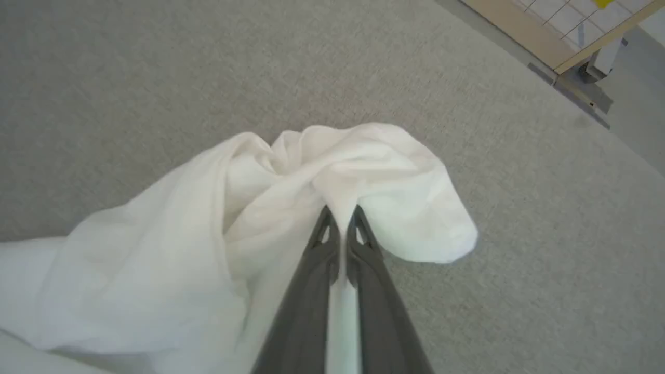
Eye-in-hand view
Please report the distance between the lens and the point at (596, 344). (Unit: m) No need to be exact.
approximately 0.15 m
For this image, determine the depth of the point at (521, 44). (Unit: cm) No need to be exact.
approximately 57 cm
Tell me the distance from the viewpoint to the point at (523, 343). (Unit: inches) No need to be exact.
approximately 6 in
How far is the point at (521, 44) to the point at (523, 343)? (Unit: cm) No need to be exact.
approximately 68 cm
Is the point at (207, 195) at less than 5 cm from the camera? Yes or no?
no
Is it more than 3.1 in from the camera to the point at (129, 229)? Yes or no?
yes
